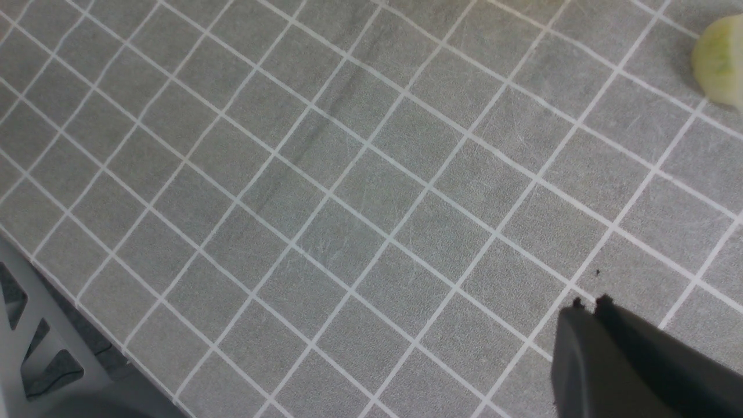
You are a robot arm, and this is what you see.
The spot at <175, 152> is 0.0 inches above the table.
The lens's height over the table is 12.2 inches.
